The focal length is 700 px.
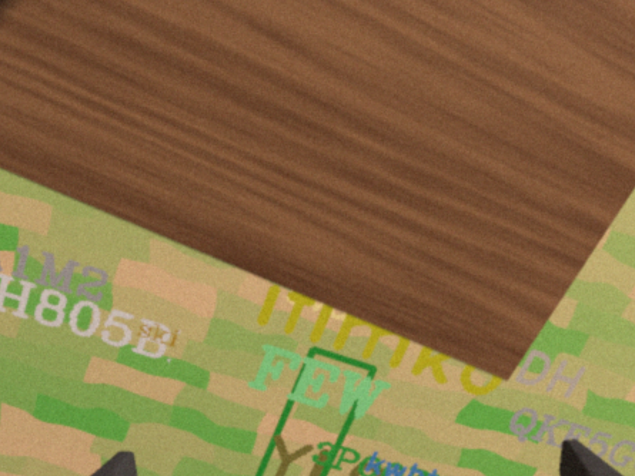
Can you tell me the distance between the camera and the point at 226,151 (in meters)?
0.22

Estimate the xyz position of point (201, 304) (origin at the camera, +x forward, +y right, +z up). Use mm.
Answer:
(241, -39, -23)

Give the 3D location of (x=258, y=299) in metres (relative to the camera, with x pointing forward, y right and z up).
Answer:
(0.240, -0.020, -0.021)

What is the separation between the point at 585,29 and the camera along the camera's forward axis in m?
0.21

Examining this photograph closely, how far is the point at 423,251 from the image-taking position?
0.23 m

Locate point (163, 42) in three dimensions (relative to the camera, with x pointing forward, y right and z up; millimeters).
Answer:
(210, -45, 57)

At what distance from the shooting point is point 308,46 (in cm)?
21.0

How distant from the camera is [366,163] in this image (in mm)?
223

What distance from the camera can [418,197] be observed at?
22.7cm

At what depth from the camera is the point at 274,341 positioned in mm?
246

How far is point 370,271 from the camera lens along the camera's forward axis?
236mm

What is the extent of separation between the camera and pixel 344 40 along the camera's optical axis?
0.21 m
